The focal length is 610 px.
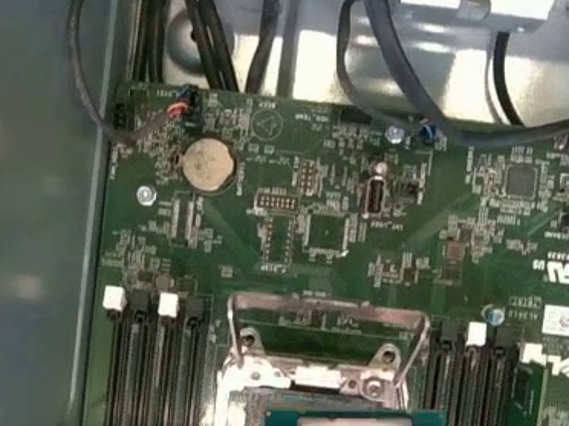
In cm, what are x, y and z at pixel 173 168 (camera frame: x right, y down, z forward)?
(-4.3, -1.7, 24.4)

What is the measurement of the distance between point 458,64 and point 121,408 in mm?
196

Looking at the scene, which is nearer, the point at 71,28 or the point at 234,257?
the point at 71,28

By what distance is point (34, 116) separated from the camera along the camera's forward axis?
0.188 meters

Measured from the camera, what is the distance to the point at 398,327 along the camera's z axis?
237mm

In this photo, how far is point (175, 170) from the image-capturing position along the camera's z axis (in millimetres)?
244

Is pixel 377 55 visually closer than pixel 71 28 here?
No

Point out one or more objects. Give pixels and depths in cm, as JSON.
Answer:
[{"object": "open cpu socket", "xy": [329, 348], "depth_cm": 23.8}]

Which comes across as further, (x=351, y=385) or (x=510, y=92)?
(x=510, y=92)

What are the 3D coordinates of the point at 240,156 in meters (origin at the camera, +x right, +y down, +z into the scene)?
(-0.017, -0.022, 0.245)

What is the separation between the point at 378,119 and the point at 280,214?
0.053 meters

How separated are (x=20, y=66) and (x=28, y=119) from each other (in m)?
0.016

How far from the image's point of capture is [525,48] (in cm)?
25.3

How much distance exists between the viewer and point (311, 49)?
0.260m

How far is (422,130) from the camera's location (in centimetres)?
22.3

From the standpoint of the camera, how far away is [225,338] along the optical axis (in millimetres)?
240

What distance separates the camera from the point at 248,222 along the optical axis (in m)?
0.243
